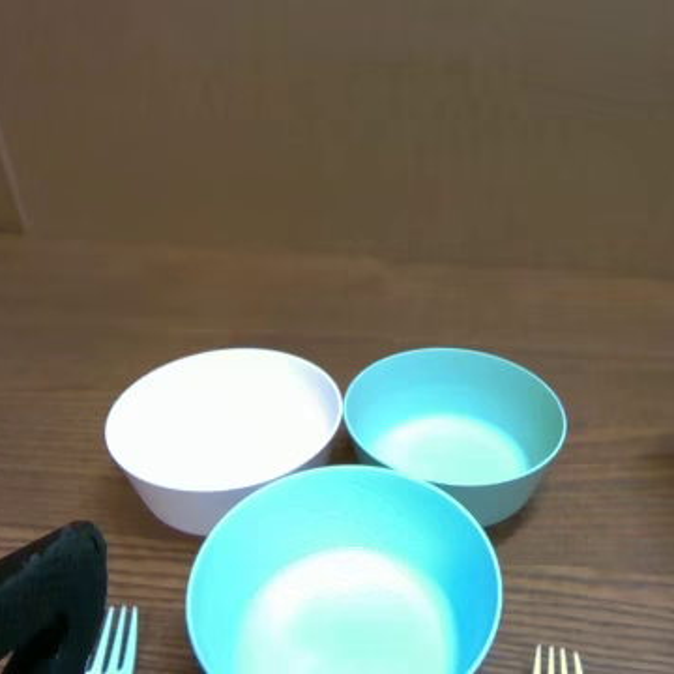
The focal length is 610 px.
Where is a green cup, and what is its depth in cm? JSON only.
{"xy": [455, 418], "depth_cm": 38.6}
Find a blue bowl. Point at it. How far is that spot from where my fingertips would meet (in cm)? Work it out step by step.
Where the fingertips would meet: pixel (404, 554), depth ≈ 9.5 cm
Blue bowl: pixel (343, 583), depth ≈ 27.8 cm
Ahead = object depth - fingertip depth = 27.8 - 9.5 = 18.3 cm
Right of the fingertips ≈ -3.0 cm
Down from the fingertips ≈ 7.8 cm
Straight-line distance = √(ahead² + right² + down²) = √(18.3² + (-3.0)² + 7.8²) = 20.1 cm
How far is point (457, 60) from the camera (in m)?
0.525
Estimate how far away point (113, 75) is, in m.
0.551
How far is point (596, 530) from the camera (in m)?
0.322
